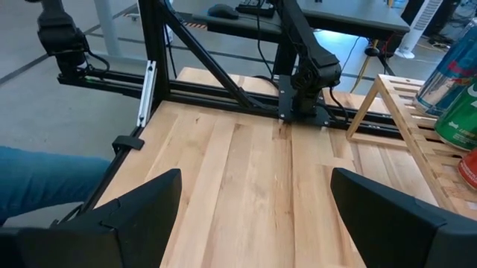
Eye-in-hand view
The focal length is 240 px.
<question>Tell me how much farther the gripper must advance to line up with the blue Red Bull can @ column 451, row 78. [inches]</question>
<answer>About 10.0 inches, forward only.</answer>
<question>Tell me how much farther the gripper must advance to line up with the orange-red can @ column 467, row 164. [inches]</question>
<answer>About 6.2 inches, forward only.</answer>
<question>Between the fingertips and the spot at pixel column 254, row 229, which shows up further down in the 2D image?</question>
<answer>The spot at pixel column 254, row 229 is further down in the 2D image.</answer>
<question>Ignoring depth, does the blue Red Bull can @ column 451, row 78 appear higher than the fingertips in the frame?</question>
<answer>Yes.</answer>
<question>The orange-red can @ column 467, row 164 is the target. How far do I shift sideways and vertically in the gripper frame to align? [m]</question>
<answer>Move 0.263 meters right and 0.075 meters down.</answer>
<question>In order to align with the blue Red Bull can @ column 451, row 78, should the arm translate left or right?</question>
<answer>Right.</answer>
